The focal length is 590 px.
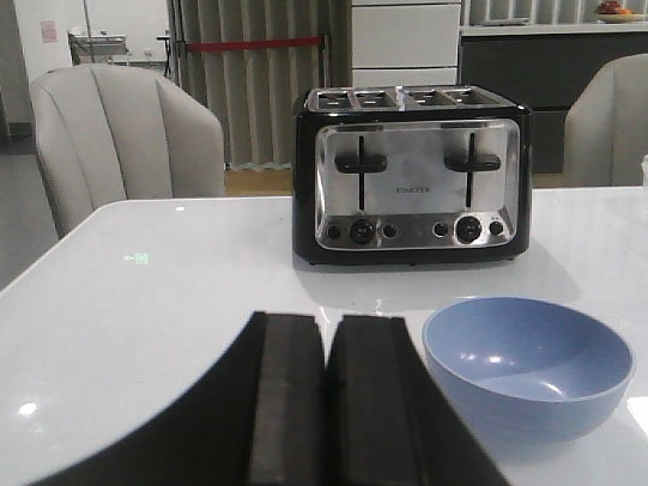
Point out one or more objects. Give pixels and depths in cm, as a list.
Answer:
- blue bowl [527, 363]: 44.8 cm

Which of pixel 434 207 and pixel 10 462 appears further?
pixel 434 207

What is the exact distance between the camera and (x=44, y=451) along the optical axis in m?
0.393

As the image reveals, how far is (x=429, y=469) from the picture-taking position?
0.075 metres

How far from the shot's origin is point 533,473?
1.195 ft

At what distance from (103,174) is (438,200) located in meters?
1.192

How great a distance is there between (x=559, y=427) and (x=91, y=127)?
1468 millimetres

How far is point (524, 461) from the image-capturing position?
374 mm

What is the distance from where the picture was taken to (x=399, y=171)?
2.023 ft

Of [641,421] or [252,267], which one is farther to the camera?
[252,267]

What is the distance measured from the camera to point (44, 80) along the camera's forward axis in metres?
1.452

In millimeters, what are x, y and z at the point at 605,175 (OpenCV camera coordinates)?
(787, -190, 1641)

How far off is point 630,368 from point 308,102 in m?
0.452

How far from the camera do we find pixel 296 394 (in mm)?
91

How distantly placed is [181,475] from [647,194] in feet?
2.818

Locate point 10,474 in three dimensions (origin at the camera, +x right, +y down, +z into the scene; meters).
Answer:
(-0.195, 0.144, 0.374)

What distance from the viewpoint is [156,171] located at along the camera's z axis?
5.559 feet

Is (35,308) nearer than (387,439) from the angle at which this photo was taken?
No
